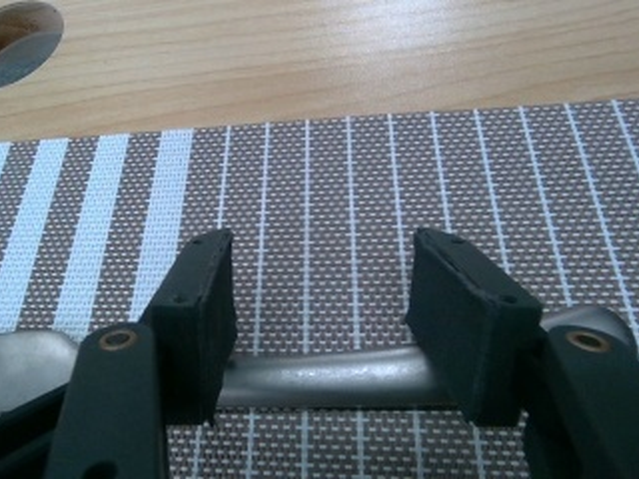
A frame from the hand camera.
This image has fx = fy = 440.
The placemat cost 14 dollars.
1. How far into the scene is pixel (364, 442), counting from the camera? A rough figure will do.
Pixel (364, 442) sits about 0.10 m away.
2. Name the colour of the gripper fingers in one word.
Black
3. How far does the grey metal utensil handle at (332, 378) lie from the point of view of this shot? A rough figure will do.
The depth is 0.10 m.
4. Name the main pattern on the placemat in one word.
Stripes
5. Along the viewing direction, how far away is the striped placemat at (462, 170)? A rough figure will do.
The depth is 0.13 m.
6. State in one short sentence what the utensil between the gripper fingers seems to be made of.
It seems to be made of metal.
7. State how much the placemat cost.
14 dollars
